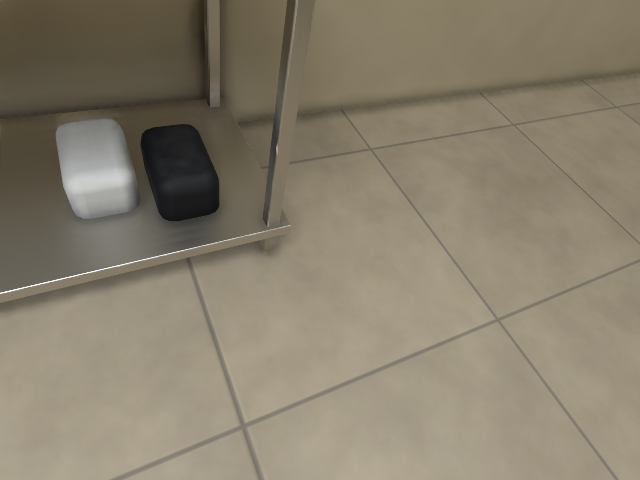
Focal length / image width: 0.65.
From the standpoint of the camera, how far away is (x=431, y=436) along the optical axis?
61.3 cm

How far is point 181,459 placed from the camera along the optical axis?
53.8 centimetres

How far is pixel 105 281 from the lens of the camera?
2.204 ft

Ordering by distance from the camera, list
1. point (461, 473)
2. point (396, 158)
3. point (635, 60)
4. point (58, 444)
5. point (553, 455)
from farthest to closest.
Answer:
point (635, 60) → point (396, 158) → point (553, 455) → point (461, 473) → point (58, 444)

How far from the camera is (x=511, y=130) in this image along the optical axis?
1.177m

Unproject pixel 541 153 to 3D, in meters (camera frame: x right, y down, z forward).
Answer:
(0.595, -0.232, 1.131)

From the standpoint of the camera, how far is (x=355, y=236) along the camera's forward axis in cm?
82.7

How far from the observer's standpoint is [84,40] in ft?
2.344

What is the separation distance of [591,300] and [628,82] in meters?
1.137

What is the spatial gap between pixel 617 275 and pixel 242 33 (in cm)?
91.9

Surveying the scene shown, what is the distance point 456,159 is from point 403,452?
0.709 m

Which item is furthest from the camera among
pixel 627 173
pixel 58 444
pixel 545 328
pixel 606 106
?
pixel 606 106

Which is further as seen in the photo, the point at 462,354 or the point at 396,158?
the point at 396,158

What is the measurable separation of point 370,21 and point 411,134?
28.7 cm

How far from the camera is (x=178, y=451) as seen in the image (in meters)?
0.543

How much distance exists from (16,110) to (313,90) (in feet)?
1.959

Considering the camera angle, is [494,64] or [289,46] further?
[494,64]

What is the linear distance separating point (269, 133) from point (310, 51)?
199 mm

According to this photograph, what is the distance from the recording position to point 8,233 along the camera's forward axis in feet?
2.011

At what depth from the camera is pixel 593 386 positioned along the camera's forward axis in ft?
2.341

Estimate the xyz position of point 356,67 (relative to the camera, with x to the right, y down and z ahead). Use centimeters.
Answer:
(8.7, -41.2, 100.5)

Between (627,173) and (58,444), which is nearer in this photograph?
(58,444)

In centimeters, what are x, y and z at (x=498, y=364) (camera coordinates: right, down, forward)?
(30.0, 20.9, 70.7)
